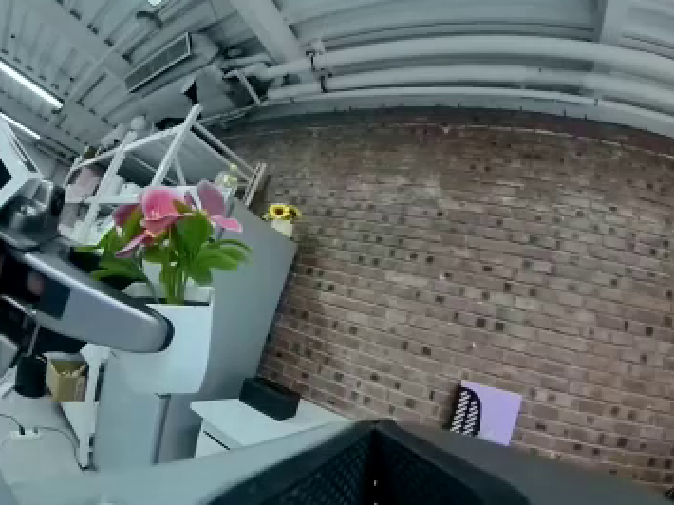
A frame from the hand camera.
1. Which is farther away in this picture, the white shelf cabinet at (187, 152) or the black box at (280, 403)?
the white shelf cabinet
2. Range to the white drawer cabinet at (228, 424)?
80.2 centimeters
